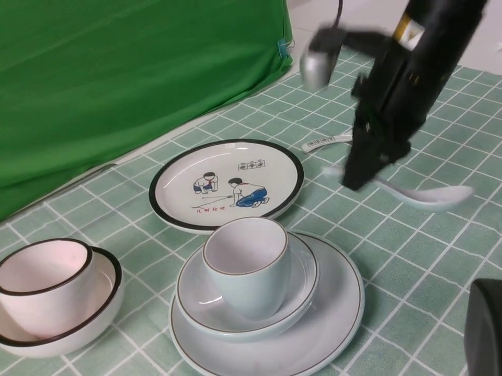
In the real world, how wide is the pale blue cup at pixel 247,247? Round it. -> ~7 centimetres
